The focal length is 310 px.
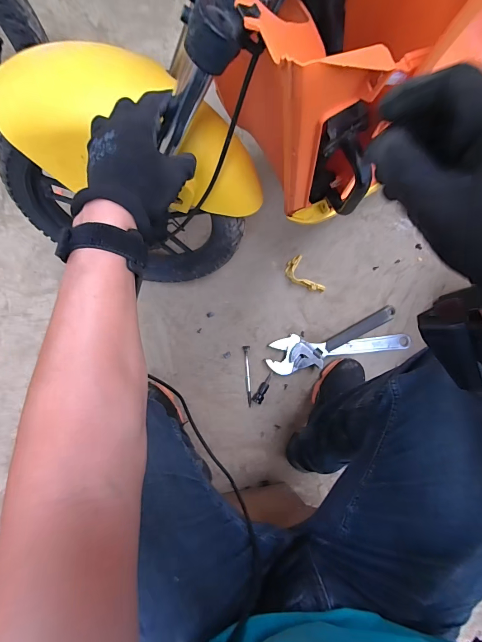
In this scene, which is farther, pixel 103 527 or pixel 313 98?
pixel 313 98

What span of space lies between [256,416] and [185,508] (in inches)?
17.08

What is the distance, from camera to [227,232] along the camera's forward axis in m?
0.55

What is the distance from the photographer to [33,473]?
0.590 ft

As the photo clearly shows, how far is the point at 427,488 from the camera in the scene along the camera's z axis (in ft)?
1.05

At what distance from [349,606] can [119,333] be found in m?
0.37

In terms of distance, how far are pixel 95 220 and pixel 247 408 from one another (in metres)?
0.56

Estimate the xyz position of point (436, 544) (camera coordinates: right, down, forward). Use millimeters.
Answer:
(200, 231, 315)

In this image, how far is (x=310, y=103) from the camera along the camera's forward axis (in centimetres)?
26.1

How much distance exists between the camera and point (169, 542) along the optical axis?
0.897 ft

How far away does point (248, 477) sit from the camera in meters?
0.70

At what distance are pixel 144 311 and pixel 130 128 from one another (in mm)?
484

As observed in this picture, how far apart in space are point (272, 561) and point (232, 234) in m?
0.48

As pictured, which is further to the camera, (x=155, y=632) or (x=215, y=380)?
(x=215, y=380)

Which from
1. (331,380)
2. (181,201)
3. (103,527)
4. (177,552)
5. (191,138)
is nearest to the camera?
(103,527)

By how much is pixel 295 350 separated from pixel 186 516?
0.47 metres

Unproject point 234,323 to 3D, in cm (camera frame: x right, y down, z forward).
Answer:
(-1.7, 0.7, 74.8)

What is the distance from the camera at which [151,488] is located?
0.889 feet

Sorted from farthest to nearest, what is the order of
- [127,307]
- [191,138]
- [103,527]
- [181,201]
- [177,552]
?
[181,201], [191,138], [177,552], [127,307], [103,527]

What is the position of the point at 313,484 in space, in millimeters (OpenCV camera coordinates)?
(170, 387, 724)

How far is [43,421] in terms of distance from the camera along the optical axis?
0.625 feet

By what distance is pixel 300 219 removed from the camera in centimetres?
53.7

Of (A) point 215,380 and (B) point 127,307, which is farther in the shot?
(A) point 215,380
